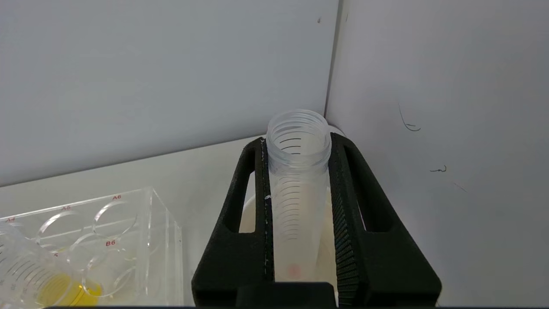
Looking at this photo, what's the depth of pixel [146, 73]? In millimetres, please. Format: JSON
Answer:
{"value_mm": 265}
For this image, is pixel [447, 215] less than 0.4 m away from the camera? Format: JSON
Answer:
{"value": true}
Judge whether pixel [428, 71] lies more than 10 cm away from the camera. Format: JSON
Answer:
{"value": true}
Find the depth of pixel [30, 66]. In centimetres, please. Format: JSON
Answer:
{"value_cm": 23.5}
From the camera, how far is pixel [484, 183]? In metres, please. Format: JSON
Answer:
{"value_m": 0.151}
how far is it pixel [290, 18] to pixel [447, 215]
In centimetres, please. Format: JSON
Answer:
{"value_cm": 20.9}
